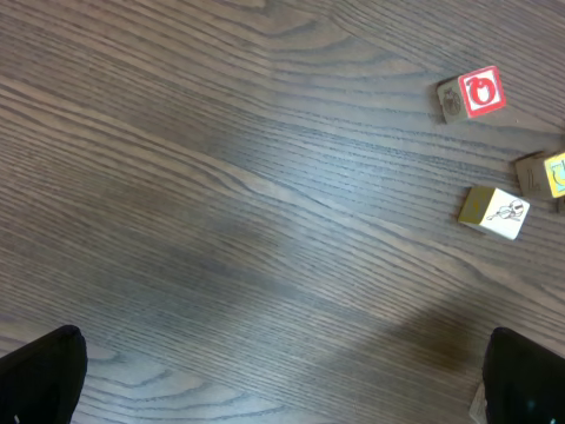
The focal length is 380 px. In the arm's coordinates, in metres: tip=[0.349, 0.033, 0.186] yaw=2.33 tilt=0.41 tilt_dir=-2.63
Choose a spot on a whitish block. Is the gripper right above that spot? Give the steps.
Whitish block: at (493, 211)
Spot straight below the gripper: (249, 243)
Offset right in the image ≈ 0.173 m
Offset up in the image ≈ 0.026 m
Image right, in the arm's axes = (cos(yaw), sin(yaw)) = (cos(2.33), sin(2.33)) = (-0.688, 0.725)
Image up, in the arm's axes = (-sin(yaw), cos(yaw)) = (-0.725, -0.688)
Move = offset right × image right + offset up × image up = 0.173 × (-0.688, 0.725) + 0.026 × (-0.725, -0.688) = (-0.138, 0.108) m
Goal = tip + move = (0.349, 0.033) + (-0.138, 0.108) = (0.211, 0.141) m
Distance to move = √((-0.138)² + 0.108²) = 0.175 m
Lined up (within 0.02 m)? 0.175 ≥ 0.02, so no
